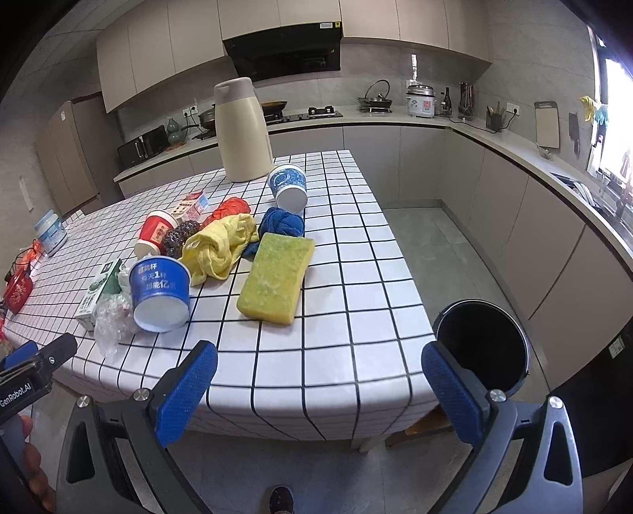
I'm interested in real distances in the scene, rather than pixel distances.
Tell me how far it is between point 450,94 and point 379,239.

approximately 245.0 cm

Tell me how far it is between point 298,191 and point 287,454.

approximately 99.1 cm

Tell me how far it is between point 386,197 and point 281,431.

approximately 199.2 cm

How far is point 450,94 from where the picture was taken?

approximately 162.3 cm

